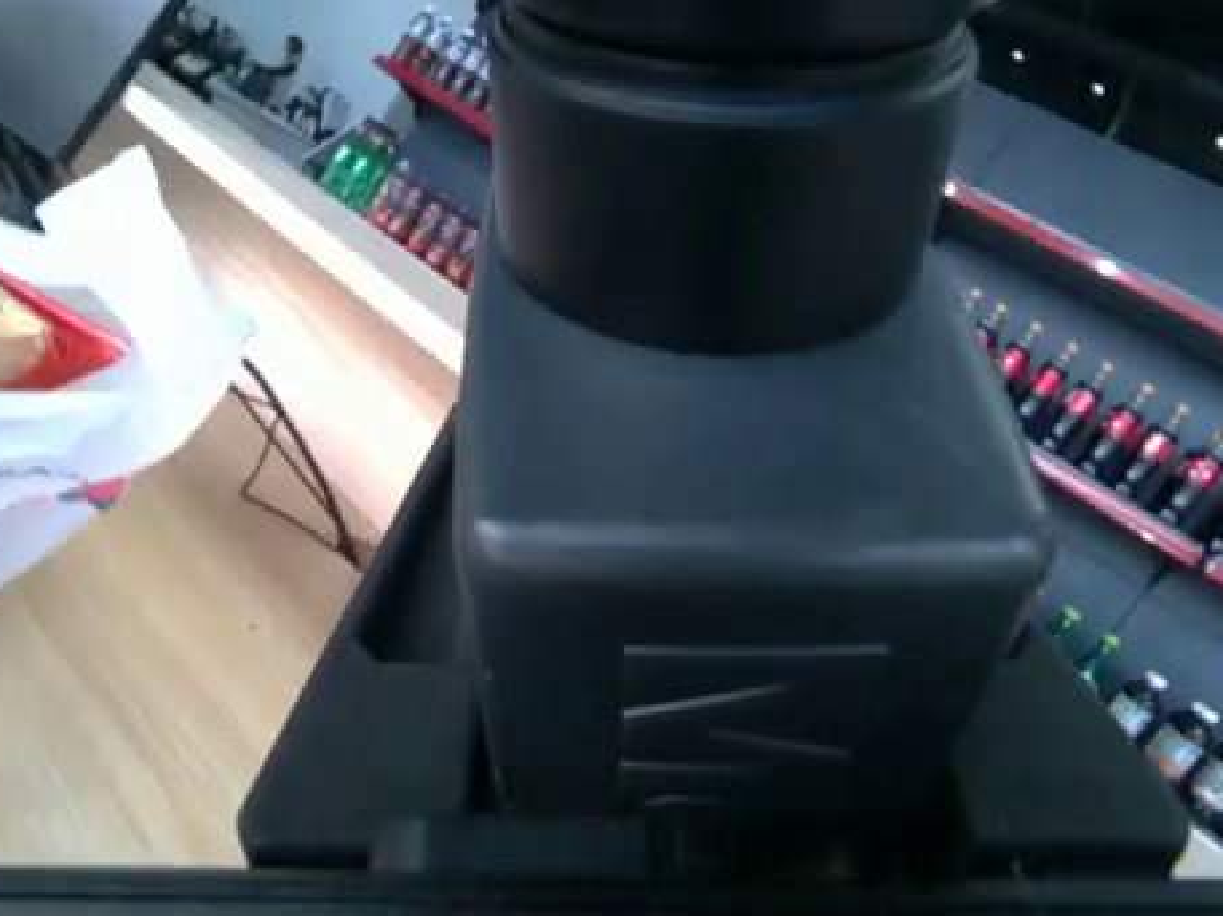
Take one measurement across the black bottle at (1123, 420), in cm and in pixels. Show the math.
Real size: about 19.5 cm
Endpoints: (1095, 475), (1142, 385)
Apparent size = sqrt((1142 - 1095)^2 + (475 - 385)^2) = 102 px
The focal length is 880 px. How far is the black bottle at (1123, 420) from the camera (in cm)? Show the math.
Distance from the camera = focal length * real size / apparent size = 880 * 19.5 / 102 = 168.2 cm
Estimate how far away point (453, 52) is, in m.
2.099
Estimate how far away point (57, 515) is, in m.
0.323
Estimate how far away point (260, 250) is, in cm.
61.2
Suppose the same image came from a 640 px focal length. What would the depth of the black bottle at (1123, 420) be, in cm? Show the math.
Distance from the camera = focal length * real size / apparent size = 640 * 19.5 / 102 = 122.4 cm
